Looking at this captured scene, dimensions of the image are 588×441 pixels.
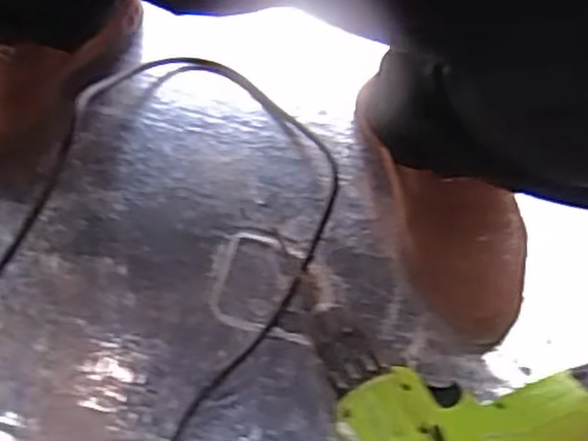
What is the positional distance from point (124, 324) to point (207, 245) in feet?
0.294

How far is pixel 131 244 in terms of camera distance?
59.5 cm

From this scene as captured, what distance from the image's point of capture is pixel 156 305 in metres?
0.566

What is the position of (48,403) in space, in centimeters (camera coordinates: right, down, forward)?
(-17.3, 12.9, 52.3)

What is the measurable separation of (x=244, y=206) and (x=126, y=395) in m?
0.176

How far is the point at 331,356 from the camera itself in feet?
1.663

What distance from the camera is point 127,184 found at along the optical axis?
2.057ft

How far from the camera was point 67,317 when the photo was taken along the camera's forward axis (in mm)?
556

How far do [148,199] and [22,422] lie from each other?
0.199m

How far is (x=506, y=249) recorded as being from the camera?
0.565 m

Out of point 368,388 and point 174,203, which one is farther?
point 174,203

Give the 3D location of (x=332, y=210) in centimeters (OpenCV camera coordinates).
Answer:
(3.2, -0.8, 60.5)

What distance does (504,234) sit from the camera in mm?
566

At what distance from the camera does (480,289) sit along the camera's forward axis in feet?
1.828

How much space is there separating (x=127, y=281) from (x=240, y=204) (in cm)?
10.9

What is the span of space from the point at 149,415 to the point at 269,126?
277 millimetres

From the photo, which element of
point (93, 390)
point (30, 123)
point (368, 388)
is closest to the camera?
point (368, 388)

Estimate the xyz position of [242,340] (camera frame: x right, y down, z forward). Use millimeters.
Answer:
(-38, 89, 548)

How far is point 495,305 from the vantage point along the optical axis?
0.555 meters

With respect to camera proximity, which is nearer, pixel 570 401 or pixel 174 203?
pixel 570 401

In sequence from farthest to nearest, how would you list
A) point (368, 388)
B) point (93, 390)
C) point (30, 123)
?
point (30, 123), point (93, 390), point (368, 388)

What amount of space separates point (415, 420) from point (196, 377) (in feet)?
0.520

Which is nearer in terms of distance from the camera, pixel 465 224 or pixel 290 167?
pixel 465 224
